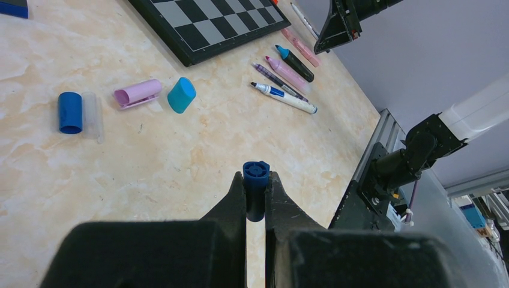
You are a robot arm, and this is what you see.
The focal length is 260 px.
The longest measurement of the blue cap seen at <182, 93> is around 1.3 inches.
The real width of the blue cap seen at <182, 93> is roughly 0.9 inches.
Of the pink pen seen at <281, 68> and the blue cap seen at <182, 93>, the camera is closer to the blue cap.
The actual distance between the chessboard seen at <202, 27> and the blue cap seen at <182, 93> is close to 5.1 inches.
